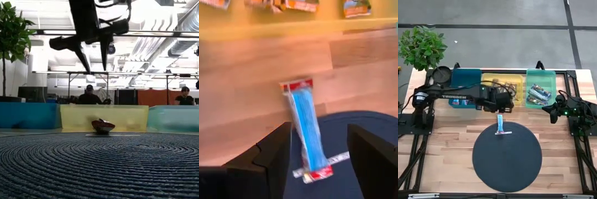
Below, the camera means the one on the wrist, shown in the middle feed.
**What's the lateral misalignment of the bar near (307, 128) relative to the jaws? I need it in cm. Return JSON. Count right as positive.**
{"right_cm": -1.0}

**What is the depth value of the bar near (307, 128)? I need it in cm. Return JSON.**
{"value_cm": 22.9}

